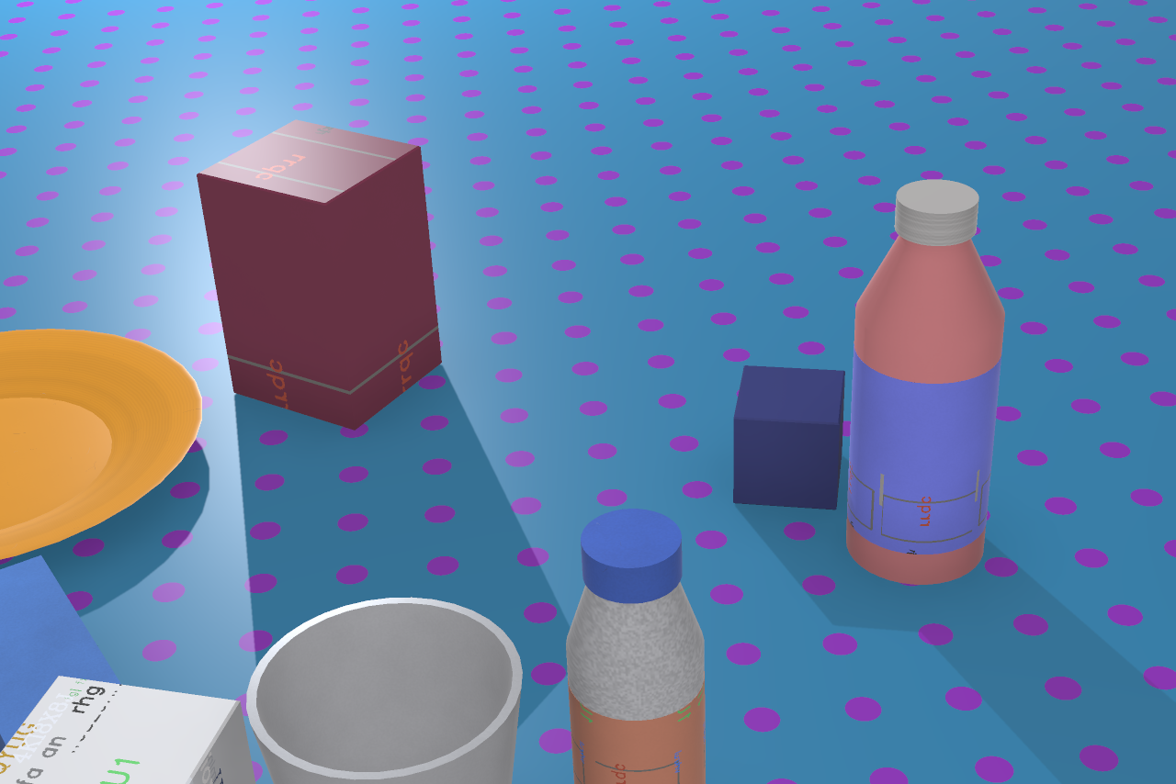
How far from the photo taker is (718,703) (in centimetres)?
65.3

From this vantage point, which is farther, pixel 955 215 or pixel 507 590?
pixel 507 590

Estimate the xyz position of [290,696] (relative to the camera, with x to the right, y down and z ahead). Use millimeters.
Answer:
(-94, 96, 557)

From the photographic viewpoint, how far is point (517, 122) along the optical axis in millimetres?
1138

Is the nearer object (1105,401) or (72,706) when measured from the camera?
(72,706)

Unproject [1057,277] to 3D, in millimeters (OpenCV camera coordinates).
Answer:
(246, -60, 926)

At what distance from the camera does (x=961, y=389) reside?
2.174 ft

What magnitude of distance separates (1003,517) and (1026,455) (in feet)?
0.164

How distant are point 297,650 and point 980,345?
0.905 ft

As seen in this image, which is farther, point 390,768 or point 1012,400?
point 1012,400

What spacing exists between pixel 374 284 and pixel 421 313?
1.75 inches

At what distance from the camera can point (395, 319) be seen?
0.832 metres

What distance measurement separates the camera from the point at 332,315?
31.33 inches

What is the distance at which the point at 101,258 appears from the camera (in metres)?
0.994

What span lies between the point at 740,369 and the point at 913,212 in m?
0.228

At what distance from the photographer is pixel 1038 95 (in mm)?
1139

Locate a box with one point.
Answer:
(322, 270)

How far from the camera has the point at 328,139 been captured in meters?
0.827
